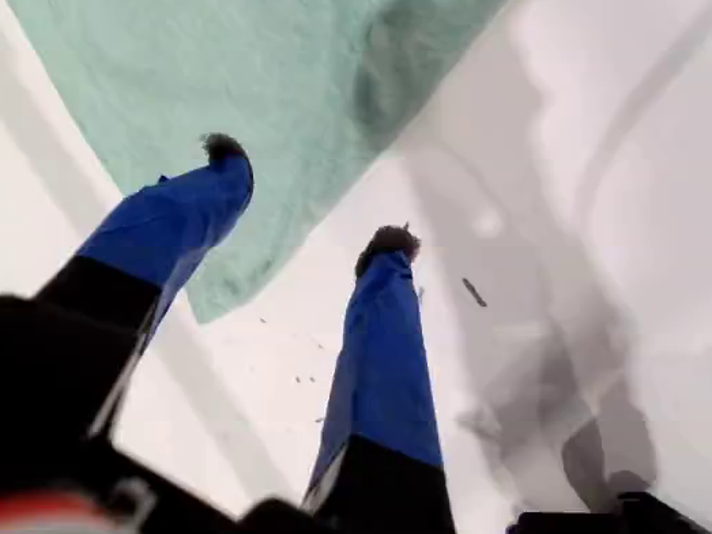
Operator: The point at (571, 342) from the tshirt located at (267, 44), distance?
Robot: Roughly 18.2 cm.
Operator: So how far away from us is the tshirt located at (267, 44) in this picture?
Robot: About 29.2 cm.
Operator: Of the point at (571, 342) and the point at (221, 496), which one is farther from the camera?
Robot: The point at (221, 496) is further.
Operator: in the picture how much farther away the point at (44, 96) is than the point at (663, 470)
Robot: Approximately 7.2 cm.
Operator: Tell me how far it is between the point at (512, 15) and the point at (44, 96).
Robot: That's roughly 24.3 cm.
